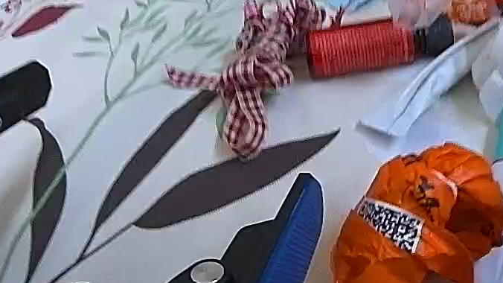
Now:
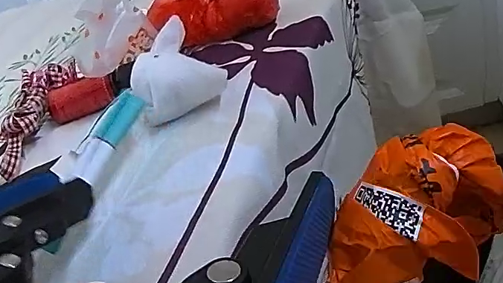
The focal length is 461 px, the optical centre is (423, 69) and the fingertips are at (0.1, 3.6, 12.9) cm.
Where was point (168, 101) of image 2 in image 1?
out of view
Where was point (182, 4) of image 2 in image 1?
out of view
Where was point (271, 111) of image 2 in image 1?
out of view
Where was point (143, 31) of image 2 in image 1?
out of view
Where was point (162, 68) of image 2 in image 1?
out of view
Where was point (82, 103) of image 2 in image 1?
[366, 57]
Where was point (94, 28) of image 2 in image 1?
out of view
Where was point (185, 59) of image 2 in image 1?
out of view
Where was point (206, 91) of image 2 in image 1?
out of view
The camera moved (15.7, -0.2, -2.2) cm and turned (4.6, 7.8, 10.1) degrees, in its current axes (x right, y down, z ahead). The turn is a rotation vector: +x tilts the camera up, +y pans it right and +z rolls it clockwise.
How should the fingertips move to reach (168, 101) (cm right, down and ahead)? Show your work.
Match in image 1: out of view, so can't triangulate
Depth by eye ≈ 20.8 cm
Right of the camera ≈ -12.9 cm
Down from the camera ≈ 1.6 cm
From the fingertips = (right, down, depth) - fingertips = (-12.9, 1.6, 20.8) - (0.1, 3.6, 12.9) = (-13.0, -2.0, 7.9) cm
Would the fingertips close on that exact spot? no
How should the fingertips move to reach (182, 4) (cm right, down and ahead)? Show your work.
Match in image 1: out of view, so can't triangulate
Depth by eye ≈ 26.4 cm
Right of the camera ≈ -15.4 cm
Down from the camera ≈ -4.2 cm
From the fingertips = (right, down, depth) - fingertips = (-15.4, -4.2, 26.4) - (0.1, 3.6, 12.9) = (-15.5, -7.8, 13.5) cm
Would the fingertips close on that exact spot? no
